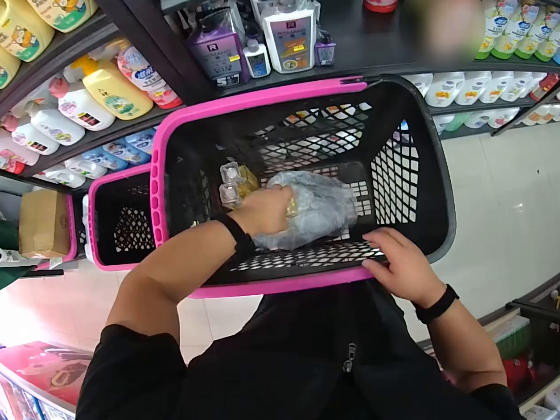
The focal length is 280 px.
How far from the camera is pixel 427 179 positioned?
0.50m

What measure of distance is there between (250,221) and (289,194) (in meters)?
0.12

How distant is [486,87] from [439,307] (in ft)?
2.86

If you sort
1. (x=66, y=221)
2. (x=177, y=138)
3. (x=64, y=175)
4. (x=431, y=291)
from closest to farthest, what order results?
(x=431, y=291) < (x=177, y=138) < (x=64, y=175) < (x=66, y=221)

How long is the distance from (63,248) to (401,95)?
1.33m

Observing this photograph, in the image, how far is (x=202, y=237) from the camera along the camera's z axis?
40.6 centimetres

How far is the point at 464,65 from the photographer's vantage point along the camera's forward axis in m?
0.53

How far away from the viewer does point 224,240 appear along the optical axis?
0.43m

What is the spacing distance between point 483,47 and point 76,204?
1.62 metres

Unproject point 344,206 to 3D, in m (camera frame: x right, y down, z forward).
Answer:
(0.208, -0.010, 0.874)

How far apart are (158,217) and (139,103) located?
30.3 cm

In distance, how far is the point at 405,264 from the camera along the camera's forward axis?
1.201 feet

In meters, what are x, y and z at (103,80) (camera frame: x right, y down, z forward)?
(-0.380, -0.266, 0.448)

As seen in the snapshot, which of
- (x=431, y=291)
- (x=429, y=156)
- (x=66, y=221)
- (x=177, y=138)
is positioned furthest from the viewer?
(x=66, y=221)

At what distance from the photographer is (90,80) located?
1.431ft

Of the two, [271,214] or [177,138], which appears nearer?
[271,214]

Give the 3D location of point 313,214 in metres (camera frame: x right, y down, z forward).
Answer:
(0.106, 0.014, 0.872)

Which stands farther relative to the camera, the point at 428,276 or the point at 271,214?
the point at 271,214

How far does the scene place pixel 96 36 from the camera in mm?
313

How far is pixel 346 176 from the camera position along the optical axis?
2.949 feet

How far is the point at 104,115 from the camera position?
1.845 feet

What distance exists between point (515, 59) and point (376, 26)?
1.559 feet
